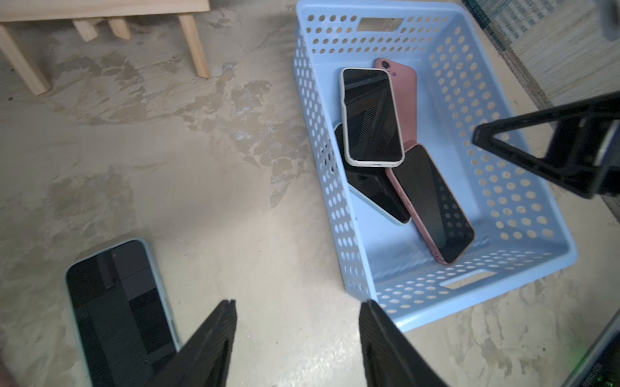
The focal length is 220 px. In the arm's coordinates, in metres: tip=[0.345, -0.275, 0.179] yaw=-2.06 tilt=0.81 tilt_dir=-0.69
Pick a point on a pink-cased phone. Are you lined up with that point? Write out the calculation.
Pink-cased phone: pixel (392, 178)
Spot straight below the gripper: (272, 282)
Error right in the image ≈ 0.153 m
Error up in the image ≈ 0.120 m
Image right, in the arm's axes = (cos(yaw), sin(yaw)) = (cos(-2.06), sin(-2.06)) = (-0.470, -0.883)
Image up, in the arm's axes = (-sin(yaw), cos(yaw)) = (0.883, -0.470)
Move = error right · image right + error up · image up = 0.153 · (-0.470, -0.883) + 0.120 · (0.883, -0.470) = (0.034, -0.191) m
Goal = tip + move = (0.345, -0.275) + (0.034, -0.191) = (0.379, -0.466) m
Distance to move = √(0.034² + (-0.191)²) = 0.194 m
Lined up (within 0.02 m)? 0.194 ≥ 0.02, so no
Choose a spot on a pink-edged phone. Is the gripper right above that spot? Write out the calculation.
Pink-edged phone: pixel (403, 74)
Spot straight below the gripper: (272, 282)
Error right in the image ≈ 0.191 m
Error up in the image ≈ 0.283 m
Image right, in the arm's axes = (cos(yaw), sin(yaw)) = (cos(-2.06), sin(-2.06)) = (-0.470, -0.883)
Image up, in the arm's axes = (-sin(yaw), cos(yaw)) = (0.883, -0.470)
Move = error right · image right + error up · image up = 0.191 · (-0.470, -0.883) + 0.283 · (0.883, -0.470) = (0.160, -0.302) m
Goal = tip + move = (0.345, -0.275) + (0.160, -0.302) = (0.505, -0.577) m
Distance to move = √(0.160² + (-0.302)²) = 0.342 m
Lined up (within 0.02 m)? 0.342 ≥ 0.02, so no
